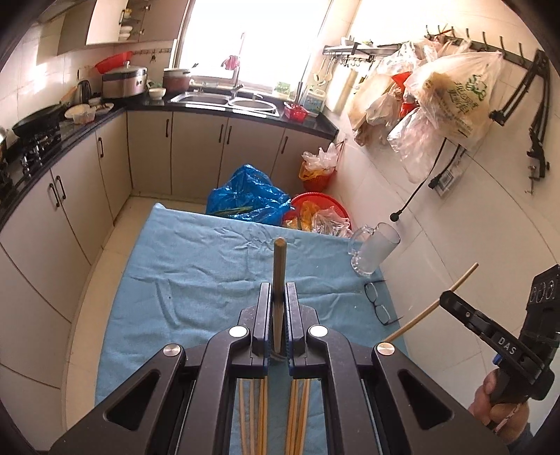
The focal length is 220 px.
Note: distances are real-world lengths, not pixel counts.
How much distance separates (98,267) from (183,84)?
142.0 centimetres

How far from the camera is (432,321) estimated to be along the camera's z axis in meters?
0.50

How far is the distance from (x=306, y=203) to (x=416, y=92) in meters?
0.70

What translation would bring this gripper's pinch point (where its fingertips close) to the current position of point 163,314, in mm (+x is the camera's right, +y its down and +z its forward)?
(-225, 125, 228)

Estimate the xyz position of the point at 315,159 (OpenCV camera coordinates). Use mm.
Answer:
(215, -437, 1200)

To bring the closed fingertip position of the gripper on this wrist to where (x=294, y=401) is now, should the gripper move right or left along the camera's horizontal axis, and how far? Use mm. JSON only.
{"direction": "right", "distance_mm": 30}

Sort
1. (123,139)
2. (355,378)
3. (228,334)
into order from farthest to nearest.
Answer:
(123,139) → (228,334) → (355,378)

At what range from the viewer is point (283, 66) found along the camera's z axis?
1395 millimetres

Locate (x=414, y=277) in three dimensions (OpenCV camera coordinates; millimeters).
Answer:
(462, 150, 616)

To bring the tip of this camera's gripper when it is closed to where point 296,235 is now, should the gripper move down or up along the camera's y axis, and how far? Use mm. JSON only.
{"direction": "up", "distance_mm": 30}

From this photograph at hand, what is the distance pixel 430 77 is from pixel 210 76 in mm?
1709

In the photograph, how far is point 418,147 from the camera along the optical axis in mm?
563

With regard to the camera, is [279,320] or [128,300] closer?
[279,320]

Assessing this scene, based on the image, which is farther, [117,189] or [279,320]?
[117,189]

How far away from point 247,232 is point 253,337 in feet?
1.67

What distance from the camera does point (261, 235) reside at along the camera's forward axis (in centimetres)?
58.7

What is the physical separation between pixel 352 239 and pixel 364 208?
45.3 cm

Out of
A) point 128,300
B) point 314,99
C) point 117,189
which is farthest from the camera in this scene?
point 314,99

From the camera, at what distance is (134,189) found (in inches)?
56.72

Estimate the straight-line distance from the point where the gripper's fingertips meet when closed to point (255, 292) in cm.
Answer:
34.9

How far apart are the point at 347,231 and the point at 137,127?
4.742 ft

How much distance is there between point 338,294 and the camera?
1.711 feet

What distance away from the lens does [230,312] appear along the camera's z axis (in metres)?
0.41

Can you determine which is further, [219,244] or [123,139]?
[123,139]

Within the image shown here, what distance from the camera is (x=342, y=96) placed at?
118.1 cm

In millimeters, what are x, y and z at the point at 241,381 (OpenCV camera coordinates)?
(-66, 266, 317)

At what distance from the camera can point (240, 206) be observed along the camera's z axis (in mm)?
879
